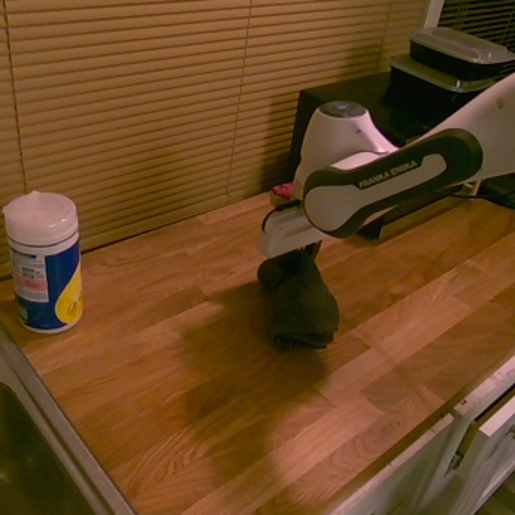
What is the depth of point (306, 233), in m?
0.983
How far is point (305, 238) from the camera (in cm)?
98.9
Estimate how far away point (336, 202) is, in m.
0.772
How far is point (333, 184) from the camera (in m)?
0.770
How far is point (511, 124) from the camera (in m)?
0.626
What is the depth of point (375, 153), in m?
0.829
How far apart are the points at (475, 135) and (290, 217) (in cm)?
34.3
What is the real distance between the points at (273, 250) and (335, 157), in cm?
18.6
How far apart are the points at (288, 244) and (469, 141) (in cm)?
38.0
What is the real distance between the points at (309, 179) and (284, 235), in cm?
16.1
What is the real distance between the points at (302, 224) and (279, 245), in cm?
5.0
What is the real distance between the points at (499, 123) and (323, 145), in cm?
26.9
